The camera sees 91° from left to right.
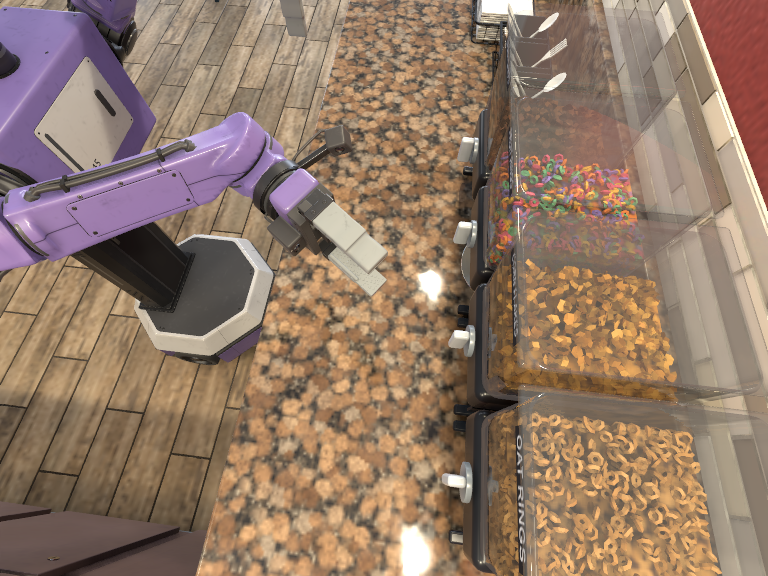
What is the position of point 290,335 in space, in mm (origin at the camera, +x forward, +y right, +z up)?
(640, -159, -81)

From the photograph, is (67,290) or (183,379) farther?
(67,290)

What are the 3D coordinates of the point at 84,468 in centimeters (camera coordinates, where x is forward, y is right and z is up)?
(137.0, -109.3, -65.9)

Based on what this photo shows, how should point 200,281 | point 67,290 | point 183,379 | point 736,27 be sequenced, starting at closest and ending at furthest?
1. point 736,27
2. point 200,281
3. point 183,379
4. point 67,290

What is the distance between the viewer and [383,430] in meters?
0.578

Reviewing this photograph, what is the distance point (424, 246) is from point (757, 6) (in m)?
0.501

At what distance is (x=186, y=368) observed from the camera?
1524mm

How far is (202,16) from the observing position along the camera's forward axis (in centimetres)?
249.6

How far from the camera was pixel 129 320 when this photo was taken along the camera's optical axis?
1.607 metres

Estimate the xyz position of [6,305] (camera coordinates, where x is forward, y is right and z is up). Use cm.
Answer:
(163.4, -164.3, -7.6)

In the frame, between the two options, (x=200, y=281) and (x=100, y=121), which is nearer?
(x=100, y=121)

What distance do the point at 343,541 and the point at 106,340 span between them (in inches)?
60.29

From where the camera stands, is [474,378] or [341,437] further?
[341,437]

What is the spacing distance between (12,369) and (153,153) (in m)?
1.751

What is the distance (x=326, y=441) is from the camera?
0.571 m

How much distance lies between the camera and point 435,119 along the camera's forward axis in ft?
2.802

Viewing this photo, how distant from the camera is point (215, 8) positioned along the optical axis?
2533 mm

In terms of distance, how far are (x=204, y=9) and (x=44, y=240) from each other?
2.962 meters

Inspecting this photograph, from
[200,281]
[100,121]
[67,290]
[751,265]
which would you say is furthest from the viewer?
[67,290]

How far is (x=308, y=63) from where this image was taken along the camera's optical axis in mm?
2306

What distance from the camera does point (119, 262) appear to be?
3.561 feet

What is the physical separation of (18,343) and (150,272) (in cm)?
87.9

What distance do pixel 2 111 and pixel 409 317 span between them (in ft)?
2.353
